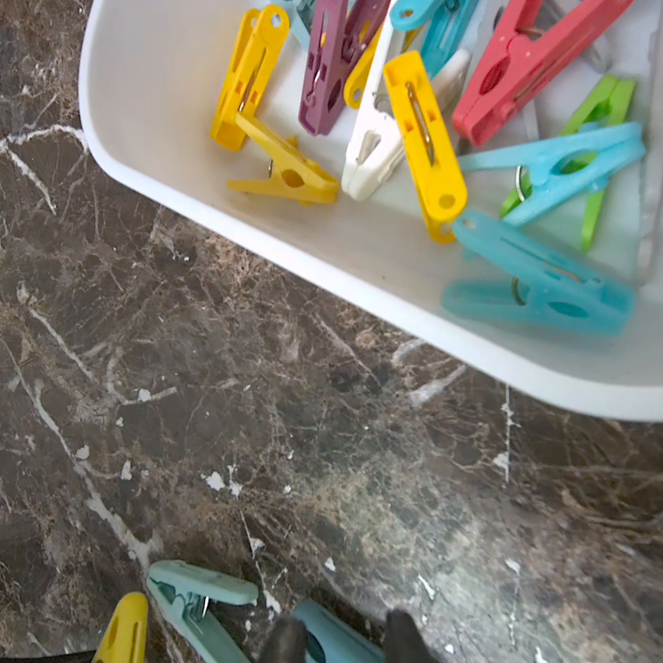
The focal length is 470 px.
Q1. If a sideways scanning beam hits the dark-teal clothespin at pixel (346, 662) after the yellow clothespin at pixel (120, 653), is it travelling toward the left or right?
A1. Right.

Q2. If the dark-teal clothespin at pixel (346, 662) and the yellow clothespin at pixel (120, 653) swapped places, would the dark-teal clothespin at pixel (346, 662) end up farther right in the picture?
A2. No.

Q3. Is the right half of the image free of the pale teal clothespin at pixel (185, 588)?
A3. Yes.

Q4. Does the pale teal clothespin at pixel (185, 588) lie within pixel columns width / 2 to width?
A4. No.

